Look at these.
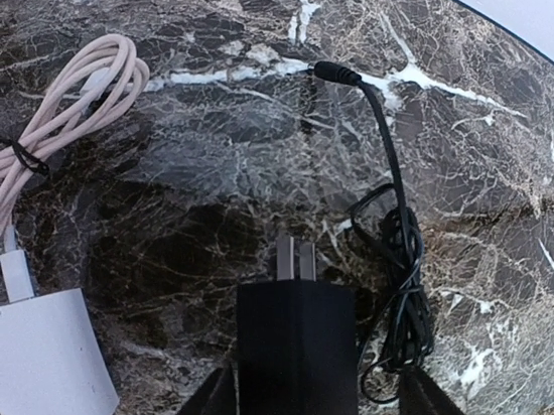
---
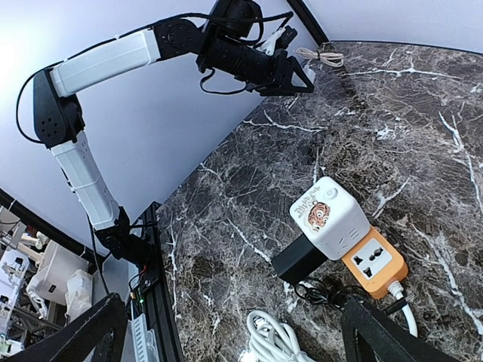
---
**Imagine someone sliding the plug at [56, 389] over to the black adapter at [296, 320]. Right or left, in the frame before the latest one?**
right

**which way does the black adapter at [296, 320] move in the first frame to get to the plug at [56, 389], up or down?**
down

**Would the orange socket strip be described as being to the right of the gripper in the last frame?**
yes

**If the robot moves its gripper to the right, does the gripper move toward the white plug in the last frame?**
yes

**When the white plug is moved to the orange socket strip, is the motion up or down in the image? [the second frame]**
down

